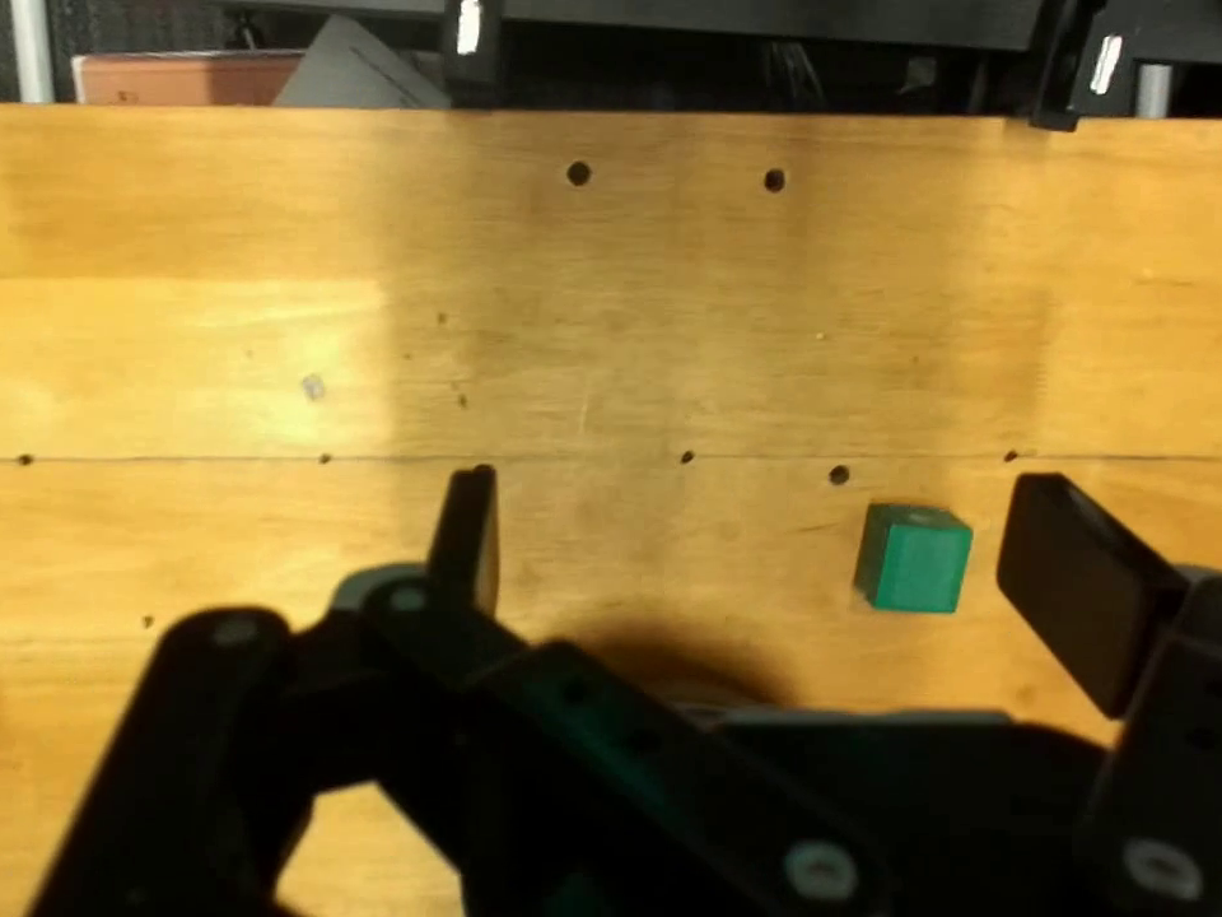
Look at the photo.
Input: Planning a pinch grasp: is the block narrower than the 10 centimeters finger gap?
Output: yes
